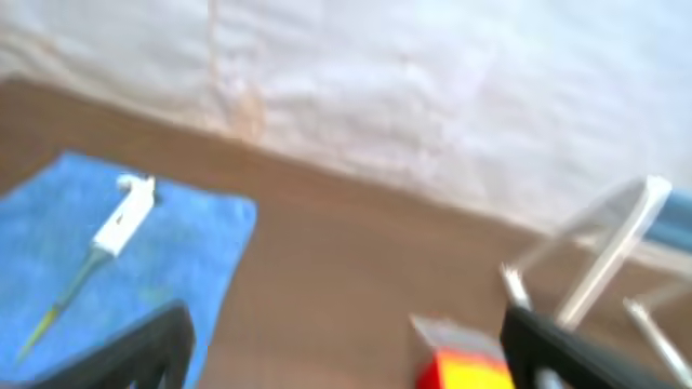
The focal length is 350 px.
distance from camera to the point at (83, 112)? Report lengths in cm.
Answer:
The point at (83, 112) sits about 61.3 cm away.
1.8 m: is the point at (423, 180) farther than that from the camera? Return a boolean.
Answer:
False
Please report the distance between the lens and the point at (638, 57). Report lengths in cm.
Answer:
It's 60.5 cm away.
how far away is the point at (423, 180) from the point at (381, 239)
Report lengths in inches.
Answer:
roughly 8.0 in
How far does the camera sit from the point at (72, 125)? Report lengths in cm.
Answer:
57.6 cm.
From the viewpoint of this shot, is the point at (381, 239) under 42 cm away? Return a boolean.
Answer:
False
